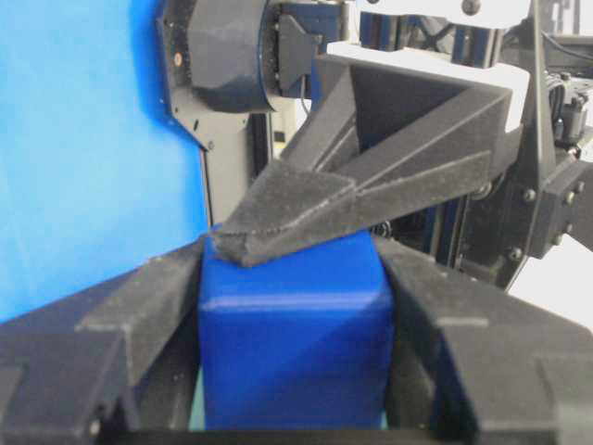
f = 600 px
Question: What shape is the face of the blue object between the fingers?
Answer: Roughly square

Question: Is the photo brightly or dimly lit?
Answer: Brightly lit

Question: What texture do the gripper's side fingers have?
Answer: The dark side fingers have a ribbed, segmented texture.

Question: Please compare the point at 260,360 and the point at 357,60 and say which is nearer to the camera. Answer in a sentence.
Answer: The point at 260,360 and the point at 357,60 differ in depth, and the closer of them is the point at 260,360.

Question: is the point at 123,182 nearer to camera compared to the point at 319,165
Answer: Nope.

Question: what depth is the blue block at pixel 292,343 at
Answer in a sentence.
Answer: Judging by eye, the blue block at pixel 292,343 is 11.4 cm from the camera.

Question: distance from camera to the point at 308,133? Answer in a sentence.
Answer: In camera coordinates, the point at 308,133 has a depth of 15.7 cm.

